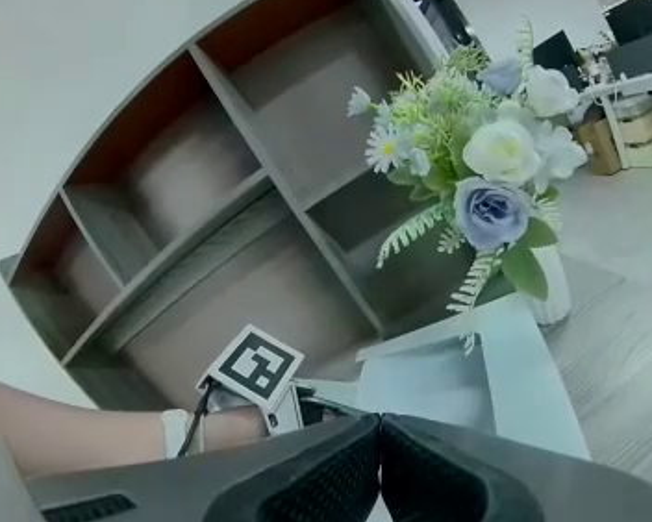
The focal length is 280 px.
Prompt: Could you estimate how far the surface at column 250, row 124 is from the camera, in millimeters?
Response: Approximately 367 mm.

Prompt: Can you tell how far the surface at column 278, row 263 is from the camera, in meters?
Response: Its depth is about 0.528 m.

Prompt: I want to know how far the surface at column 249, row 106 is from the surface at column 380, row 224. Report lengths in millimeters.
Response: The distance is about 309 mm.

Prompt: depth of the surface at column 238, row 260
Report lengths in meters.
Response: Somewhere near 0.532 m.

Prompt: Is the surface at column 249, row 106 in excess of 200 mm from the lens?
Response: Yes.

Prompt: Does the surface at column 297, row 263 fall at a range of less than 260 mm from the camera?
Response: No.

